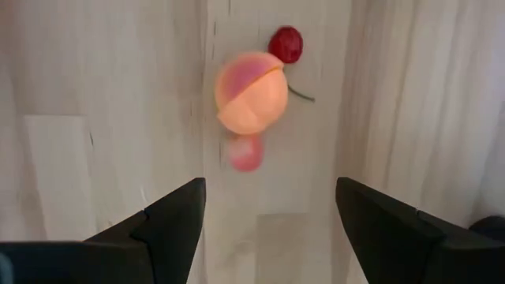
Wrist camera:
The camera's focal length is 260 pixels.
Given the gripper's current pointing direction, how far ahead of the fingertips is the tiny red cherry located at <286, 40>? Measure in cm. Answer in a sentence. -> The fingertips would come level with the tiny red cherry located at <286, 40> after a forward move of 9.6 centimeters.
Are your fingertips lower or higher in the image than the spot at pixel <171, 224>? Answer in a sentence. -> The fingertips are higher in the image.
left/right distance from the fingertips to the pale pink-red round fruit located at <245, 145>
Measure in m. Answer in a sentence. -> The left/right displacement of the pale pink-red round fruit located at <245, 145> relative to the tool tip is 0.016 meters to the left.
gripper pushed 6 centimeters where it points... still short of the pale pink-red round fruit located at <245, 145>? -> yes
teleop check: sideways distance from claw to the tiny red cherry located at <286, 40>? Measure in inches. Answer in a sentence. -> The TCP must translate sideways to align with the tiny red cherry located at <286, 40>, by 0.6 inches to the right.
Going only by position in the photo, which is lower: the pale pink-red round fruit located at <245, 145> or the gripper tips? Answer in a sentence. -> The gripper tips are lower in the photo.
